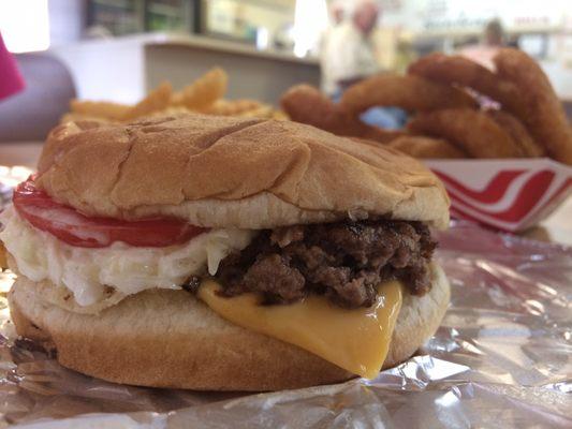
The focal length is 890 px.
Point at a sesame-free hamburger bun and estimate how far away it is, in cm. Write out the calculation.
Pixel: (222, 202)
Edge pixels: (10, 260), (444, 224)
Apparent size = √((444 − 10)² + (260 − 224)²) = 435 px
True size ≈ 11.4 cm
Distance from the camera = focal length × true size ÷ apparent size = 890 × 11.4 ÷ 435 = 23.3 cm
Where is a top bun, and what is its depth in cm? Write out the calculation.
Pixel: (233, 173)
Edge pixels: (40, 160), (442, 186)
Apparent size = √((442 − 40)² + (186 − 160)²) = 403 px
True size ≈ 10.4 cm
Distance from the camera = focal length × true size ÷ apparent size = 890 × 10.4 ÷ 403 = 23.0 cm
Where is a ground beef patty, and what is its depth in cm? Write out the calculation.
Pixel: (331, 261)
Edge pixels: (217, 274), (431, 252)
Apparent size = √((431 − 217)² + (274 − 252)²) = 215 px
True size ≈ 5.6 cm
Distance from the camera = focal length × true size ÷ apparent size = 890 × 5.6 ÷ 215 = 23.2 cm
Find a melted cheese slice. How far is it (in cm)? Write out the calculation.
Pixel: (319, 325)
Edge pixels: (199, 295), (390, 338)
Apparent size = √((390 − 199)² + (338 − 295)²) = 196 px
True size ≈ 5.0 cm
Distance from the camera = focal length × true size ÷ apparent size = 890 × 5.0 ÷ 196 = 22.7 cm
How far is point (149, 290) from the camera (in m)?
0.239
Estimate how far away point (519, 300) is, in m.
0.322
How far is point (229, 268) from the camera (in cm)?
23.4
